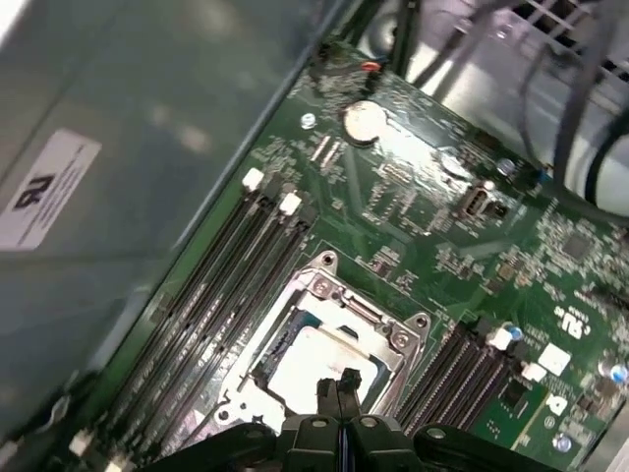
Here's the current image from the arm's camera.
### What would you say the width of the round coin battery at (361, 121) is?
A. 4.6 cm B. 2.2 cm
B

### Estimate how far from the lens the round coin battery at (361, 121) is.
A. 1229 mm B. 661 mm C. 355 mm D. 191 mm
D

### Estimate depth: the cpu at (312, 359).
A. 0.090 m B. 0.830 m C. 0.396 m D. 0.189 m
D

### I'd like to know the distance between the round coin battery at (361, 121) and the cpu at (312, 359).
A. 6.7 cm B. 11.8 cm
B

